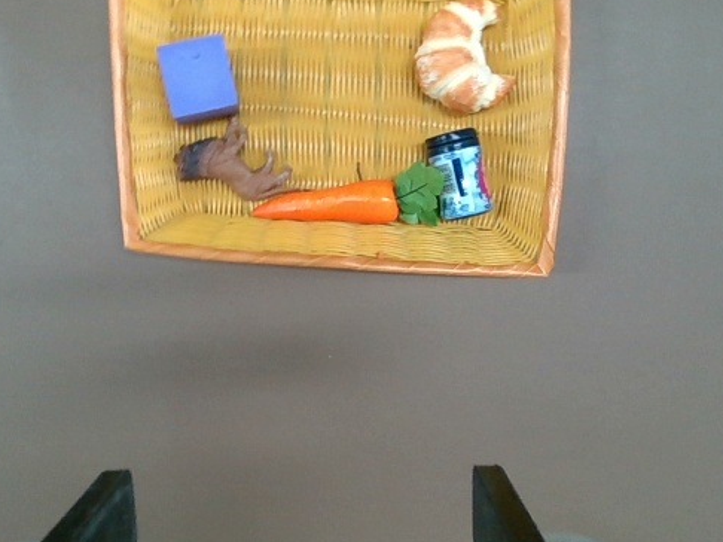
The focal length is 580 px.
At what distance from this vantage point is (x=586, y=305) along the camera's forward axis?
57.8 centimetres

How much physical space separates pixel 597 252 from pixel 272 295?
324 millimetres

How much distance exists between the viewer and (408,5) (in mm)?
544

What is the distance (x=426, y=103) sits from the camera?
55.7 cm

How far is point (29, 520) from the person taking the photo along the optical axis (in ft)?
2.045

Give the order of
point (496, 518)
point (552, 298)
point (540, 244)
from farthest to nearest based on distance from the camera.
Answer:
point (552, 298) → point (540, 244) → point (496, 518)

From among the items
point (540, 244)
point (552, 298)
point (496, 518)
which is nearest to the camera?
point (496, 518)

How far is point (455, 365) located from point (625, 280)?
0.186m

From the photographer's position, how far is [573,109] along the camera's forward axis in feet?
1.809

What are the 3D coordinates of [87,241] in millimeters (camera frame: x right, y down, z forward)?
(-283, -30, 582)

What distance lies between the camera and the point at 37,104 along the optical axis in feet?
1.851

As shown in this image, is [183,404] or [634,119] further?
[183,404]

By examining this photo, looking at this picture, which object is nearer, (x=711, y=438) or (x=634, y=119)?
(x=634, y=119)

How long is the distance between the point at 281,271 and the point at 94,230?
19.8cm

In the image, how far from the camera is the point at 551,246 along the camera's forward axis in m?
0.523

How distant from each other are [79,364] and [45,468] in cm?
12.6

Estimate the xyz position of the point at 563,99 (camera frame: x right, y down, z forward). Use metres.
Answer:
(0.173, -0.148, 0.498)

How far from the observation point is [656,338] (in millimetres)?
581

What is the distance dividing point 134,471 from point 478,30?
0.562 meters

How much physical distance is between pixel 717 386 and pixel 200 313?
52.9 cm

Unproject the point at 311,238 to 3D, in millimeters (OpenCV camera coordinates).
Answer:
(-47, -30, 543)

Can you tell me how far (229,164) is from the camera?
541mm
